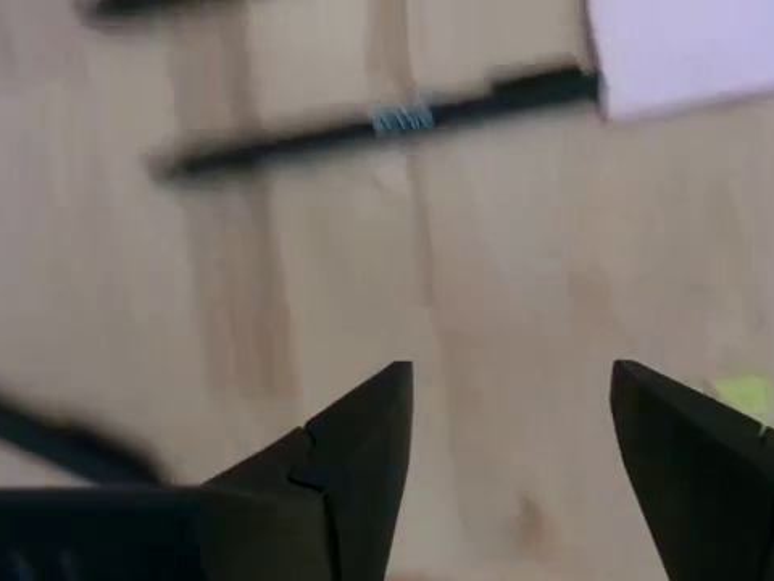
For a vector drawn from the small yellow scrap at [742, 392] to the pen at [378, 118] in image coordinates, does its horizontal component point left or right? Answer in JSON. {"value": "left"}
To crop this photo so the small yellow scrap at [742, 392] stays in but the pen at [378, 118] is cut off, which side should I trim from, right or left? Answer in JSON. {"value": "left"}
